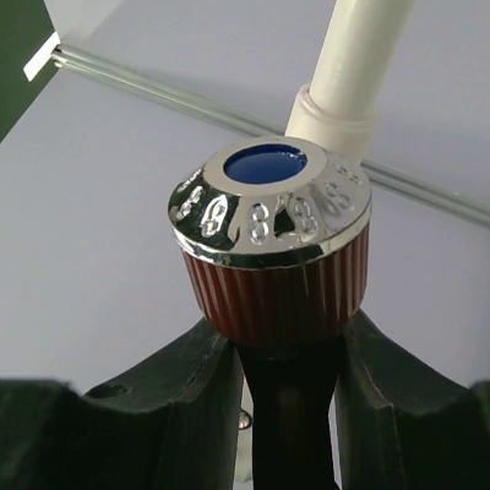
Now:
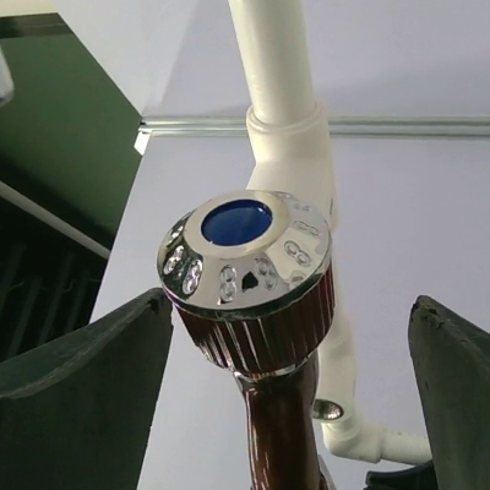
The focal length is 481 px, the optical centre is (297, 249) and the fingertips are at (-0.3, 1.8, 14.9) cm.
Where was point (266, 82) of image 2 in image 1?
[347, 76]
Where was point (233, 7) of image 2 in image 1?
[342, 0]
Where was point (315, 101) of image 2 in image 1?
[371, 108]
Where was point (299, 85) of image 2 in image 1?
[372, 90]
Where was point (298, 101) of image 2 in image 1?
[362, 103]
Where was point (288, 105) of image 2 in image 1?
[351, 103]
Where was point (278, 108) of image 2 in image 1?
[344, 102]
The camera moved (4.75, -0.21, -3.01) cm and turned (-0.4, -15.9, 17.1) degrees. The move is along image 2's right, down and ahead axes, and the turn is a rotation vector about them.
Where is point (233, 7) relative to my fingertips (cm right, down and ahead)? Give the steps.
Match in image 1: (342, 0)
Lens distortion: small
Without the rotation = (342, 0) rotated by (0.4, 15.9, -17.1) degrees = (400, -38)
Parallax in x = 400 - 233 = 167 px
Pixels from centre = 400 - 297 = 103 px
Depth = (focal length * move right - pixels from centre * move ahead) / parallax = (481 * 4.75 - 103 * (-3.01)) / 167 = (2284.75 - (-310.03)) / 167 = 2594.78 / 167 = 15.5 cm
Right of the camera = (x - centre x) * depth / focal length = (233 - 297) * 15.5 / 481 = -2.1 cm
Down from the camera = (y - centre y) * depth / focal length = (7 - 249) * 15.5 / 481 = -7.8 cm
Offset = (right, down, depth) - fingertips = (-2.1, -7.8, 15.5) - (-0.3, 1.8, 14.9) = (-1.8, -9.6, 0.6) cm
Between the fingers? no
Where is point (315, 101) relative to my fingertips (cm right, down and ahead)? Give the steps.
Match in image 1: (371, 108)
Lens distortion: small
Without the rotation = (371, 108) rotated by (0.4, 15.9, -17.1) degrees = (465, 56)
Parallax in x = 465 - 315 = 150 px
Pixels from centre = 465 - 297 = 168 px
Depth = (focal length * move right - pixels from centre * move ahead) / parallax = (481 * 4.75 - 168 * (-3.01)) / 150 = (2284.75 - (-505.68)) / 150 = 2790.43 / 150 = 18.6 cm
Right of the camera = (x - centre x) * depth / focal length = (315 - 297) * 18.6 / 481 = 0.7 cm
Down from the camera = (y - centre y) * depth / focal length = (101 - 249) * 18.6 / 481 = -5.7 cm
Offset = (right, down, depth) - fingertips = (0.7, -5.7, 18.6) - (-0.3, 1.8, 14.9) = (1.0, -7.5, 3.7) cm
Between the fingers? no
